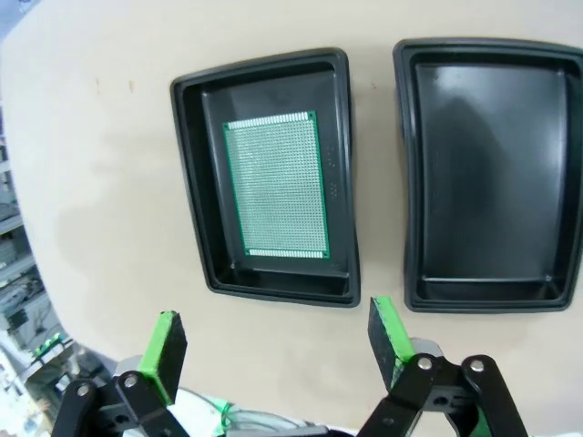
Query: I'm trying to figure out if the point at (169, 419) or the point at (134, 45) is closer to the camera. Which?
Result: the point at (169, 419)
Query: I want to know how far the point at (357, 173) is from the camera.
Result: 242 mm
Query: What's the length of the vector from the point at (169, 419) to the point at (357, 173)?
Result: 208 mm
Query: how far away is the point at (257, 113) from the point at (134, 45)
Result: 155 mm
